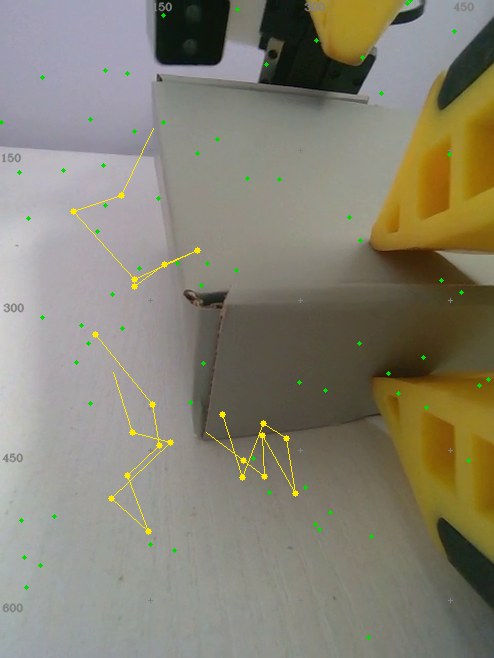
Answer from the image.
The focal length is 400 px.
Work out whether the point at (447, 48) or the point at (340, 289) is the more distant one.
point at (447, 48)
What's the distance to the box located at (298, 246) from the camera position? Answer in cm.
8.4
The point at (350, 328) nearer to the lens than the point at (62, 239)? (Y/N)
Y
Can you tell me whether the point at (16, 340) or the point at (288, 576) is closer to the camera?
point at (288, 576)
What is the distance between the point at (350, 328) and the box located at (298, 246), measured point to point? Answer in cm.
2.1
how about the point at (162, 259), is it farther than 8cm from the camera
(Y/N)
Y
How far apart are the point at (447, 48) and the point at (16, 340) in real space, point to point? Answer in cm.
70.6
